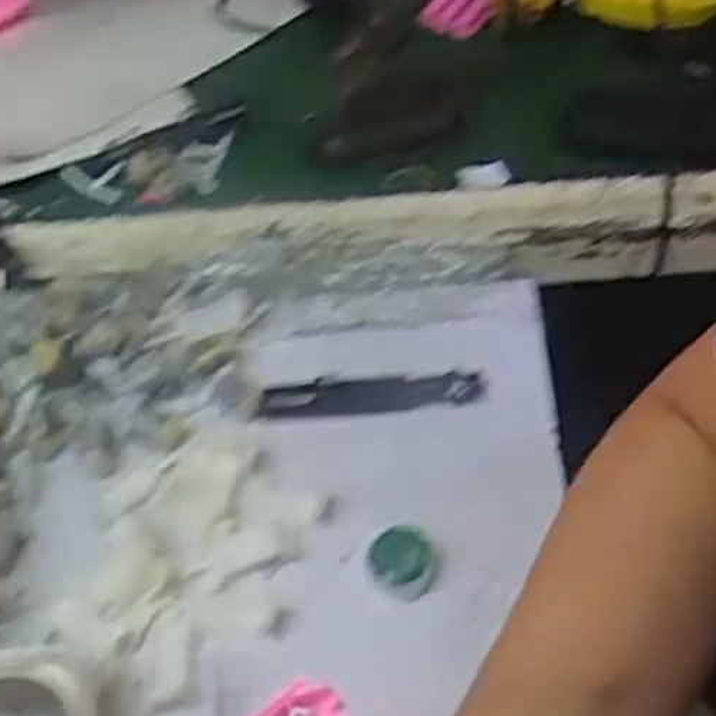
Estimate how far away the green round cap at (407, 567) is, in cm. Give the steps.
Edge pixels: (404, 524), (404, 600)
Actual size ~ 3.7 cm
Size in pixels = 600 - 524 = 76 px
Focal length ~ 1030 px
Depth = focal length * actual size / size in pixels = 1030 * 3.7 / 76 = 50.1 cm
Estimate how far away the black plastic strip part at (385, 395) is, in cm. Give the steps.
Edge pixels: (257, 401), (486, 388)
Actual size ~ 12.5 cm
Size in pixels = sqrt((486 - 257)**2 + (401 - 388)**2) = 229 px
Depth = focal length * actual size / size in pixels = 1030 * 12.5 / 229 = 56.2 cm
